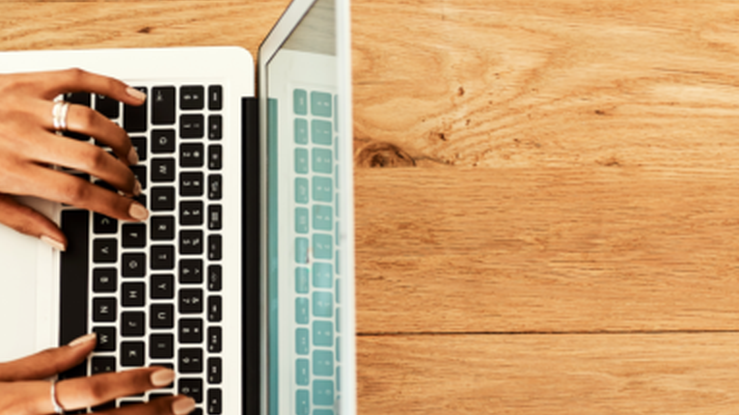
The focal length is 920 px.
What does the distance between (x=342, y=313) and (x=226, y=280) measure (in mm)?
250

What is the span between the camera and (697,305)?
850 millimetres

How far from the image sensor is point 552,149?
34.2 inches

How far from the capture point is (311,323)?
0.76m

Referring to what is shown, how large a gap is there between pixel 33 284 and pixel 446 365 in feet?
1.24

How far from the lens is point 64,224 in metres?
0.84

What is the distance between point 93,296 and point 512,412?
15.4 inches

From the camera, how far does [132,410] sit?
2.52 ft

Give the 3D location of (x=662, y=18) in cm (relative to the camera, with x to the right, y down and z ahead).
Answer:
(28, -18, 88)

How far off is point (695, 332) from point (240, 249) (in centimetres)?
42

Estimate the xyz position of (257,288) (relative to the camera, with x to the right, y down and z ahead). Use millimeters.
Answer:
(-99, 72, 822)

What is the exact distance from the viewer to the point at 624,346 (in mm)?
846

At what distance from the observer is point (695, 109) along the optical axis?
87 cm

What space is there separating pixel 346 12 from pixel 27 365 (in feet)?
1.38

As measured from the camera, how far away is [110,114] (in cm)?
85

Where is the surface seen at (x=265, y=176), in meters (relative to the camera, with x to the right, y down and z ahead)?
(-0.09, -0.03, 0.82)

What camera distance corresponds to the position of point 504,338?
33.4 inches

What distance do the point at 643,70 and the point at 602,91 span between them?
44 millimetres
